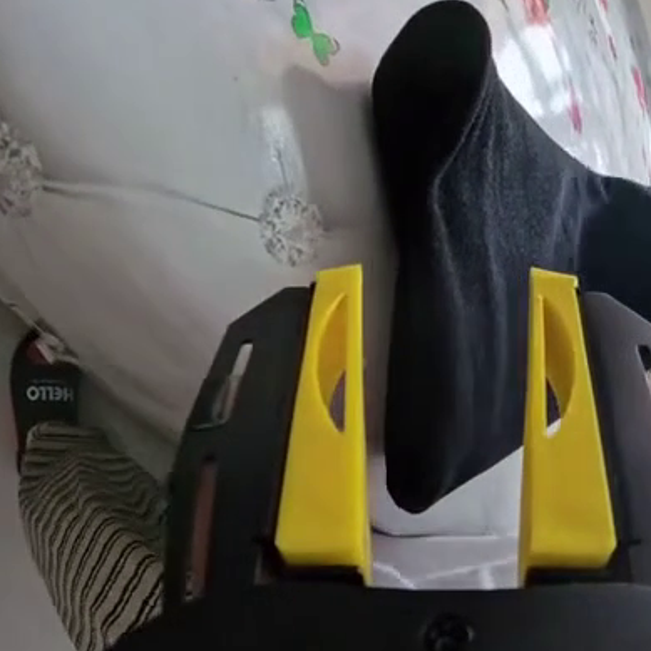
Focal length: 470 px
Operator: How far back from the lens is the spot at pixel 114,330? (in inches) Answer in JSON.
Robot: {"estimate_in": 7.0}
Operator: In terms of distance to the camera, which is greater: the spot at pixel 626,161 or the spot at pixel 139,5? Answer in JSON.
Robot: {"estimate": "spot at pixel 626,161"}
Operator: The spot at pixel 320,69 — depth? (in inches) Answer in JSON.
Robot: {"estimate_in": 8.0}
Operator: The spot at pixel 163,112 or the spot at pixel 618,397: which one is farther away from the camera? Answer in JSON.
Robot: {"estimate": "spot at pixel 163,112"}
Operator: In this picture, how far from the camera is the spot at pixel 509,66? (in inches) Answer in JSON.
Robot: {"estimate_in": 15.1}
